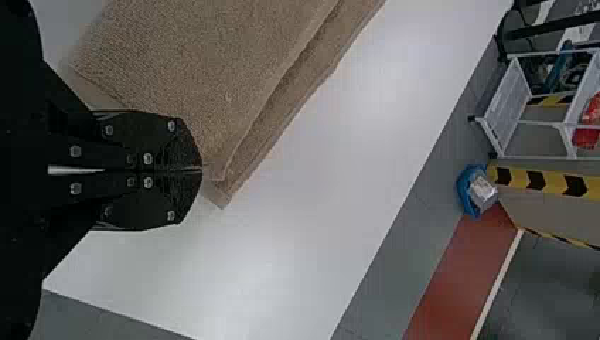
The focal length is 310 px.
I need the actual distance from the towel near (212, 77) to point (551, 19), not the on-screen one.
Roughly 299.6 cm
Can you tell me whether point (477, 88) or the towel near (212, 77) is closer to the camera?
The towel near (212, 77)
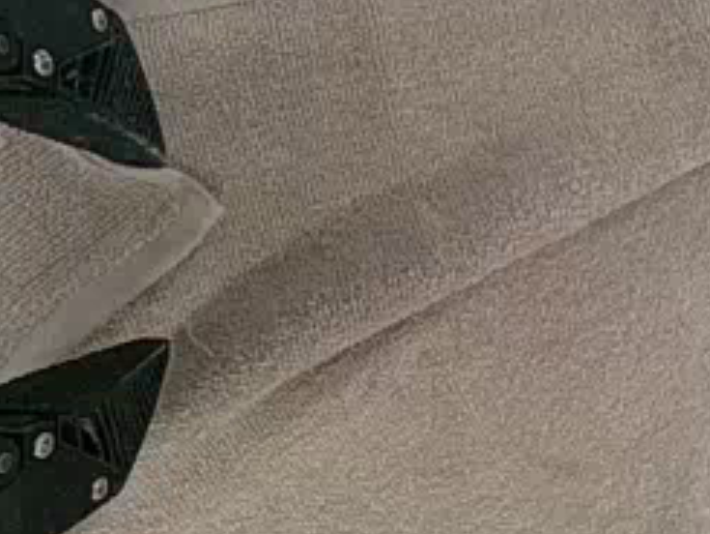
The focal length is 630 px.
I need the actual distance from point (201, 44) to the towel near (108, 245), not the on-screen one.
Roughly 7.2 cm
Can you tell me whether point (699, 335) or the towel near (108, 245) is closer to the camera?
The towel near (108, 245)
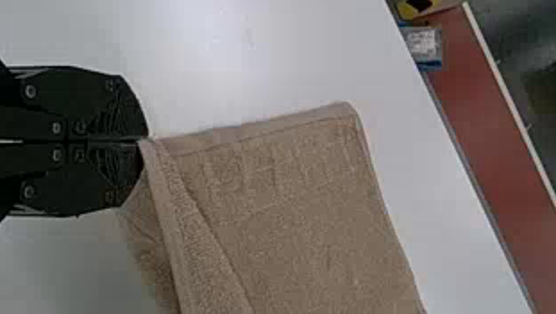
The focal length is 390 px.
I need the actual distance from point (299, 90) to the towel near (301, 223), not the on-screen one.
Roughly 12.5 cm
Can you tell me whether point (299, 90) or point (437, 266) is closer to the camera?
Point (299, 90)
